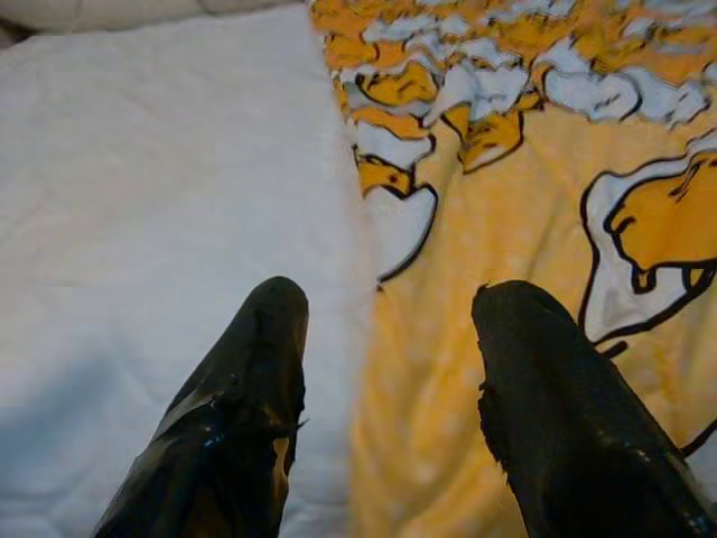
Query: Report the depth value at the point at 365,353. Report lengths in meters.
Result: about 0.285 meters
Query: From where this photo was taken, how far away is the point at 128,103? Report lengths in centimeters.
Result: about 67.2 centimeters
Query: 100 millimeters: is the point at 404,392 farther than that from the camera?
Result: yes
